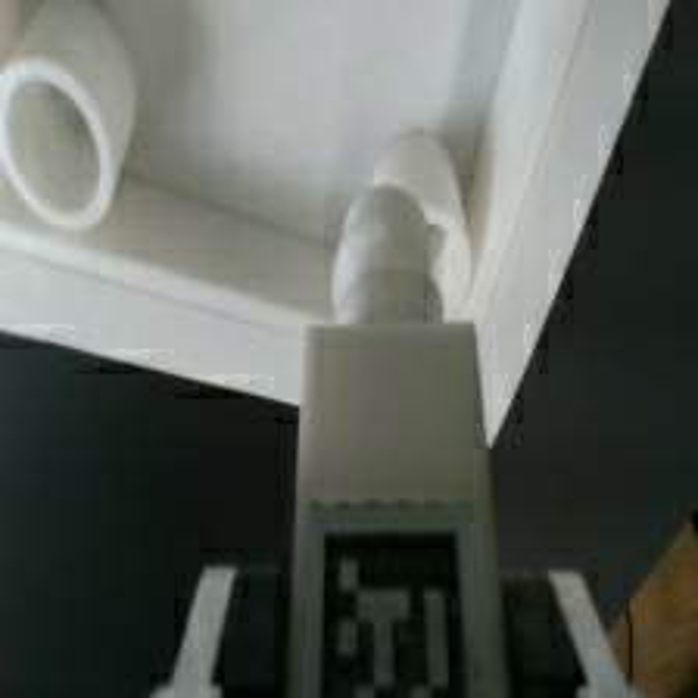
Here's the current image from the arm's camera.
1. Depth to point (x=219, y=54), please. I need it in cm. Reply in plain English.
The image puts point (x=219, y=54) at a depth of 16.1cm.
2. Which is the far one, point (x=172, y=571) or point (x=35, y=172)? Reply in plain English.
Comparing how far point (x=172, y=571) and point (x=35, y=172) are from the camera, the farther is point (x=172, y=571).
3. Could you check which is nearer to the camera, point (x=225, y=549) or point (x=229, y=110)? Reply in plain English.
Between point (x=229, y=110) and point (x=225, y=549), the nearer to the camera turns out to be point (x=229, y=110).
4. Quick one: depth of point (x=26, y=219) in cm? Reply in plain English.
The distance from the camera to point (x=26, y=219) comes out to 15.6cm.
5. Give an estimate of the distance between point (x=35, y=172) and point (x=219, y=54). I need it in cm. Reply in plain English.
In the real scene, point (x=35, y=172) and point (x=219, y=54) are separated by 5.9cm, point to point.
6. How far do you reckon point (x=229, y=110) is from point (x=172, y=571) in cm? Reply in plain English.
The distance separating point (x=229, y=110) and point (x=172, y=571) is roughly 17.6cm.
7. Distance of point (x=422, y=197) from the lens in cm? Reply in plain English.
The camera sees point (x=422, y=197) at a depth of 15.7cm.
